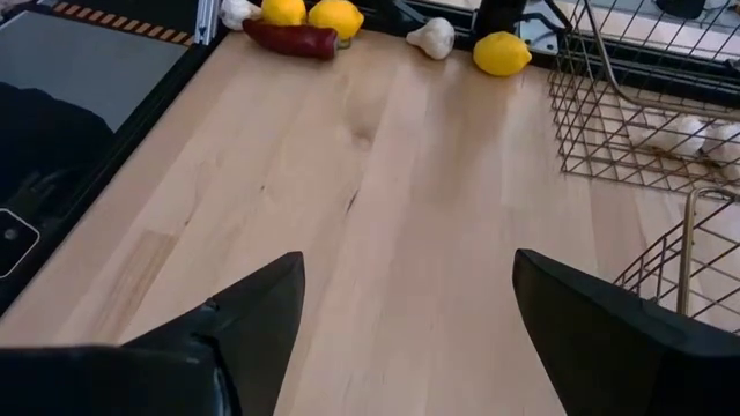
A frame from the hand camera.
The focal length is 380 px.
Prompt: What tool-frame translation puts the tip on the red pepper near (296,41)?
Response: left by 0.102 meters, up by 0.088 meters, forward by 0.416 meters

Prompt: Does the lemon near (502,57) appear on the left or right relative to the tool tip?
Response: right

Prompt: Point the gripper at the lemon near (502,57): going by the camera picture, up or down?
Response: up

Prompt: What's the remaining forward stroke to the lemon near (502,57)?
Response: 0.410 meters

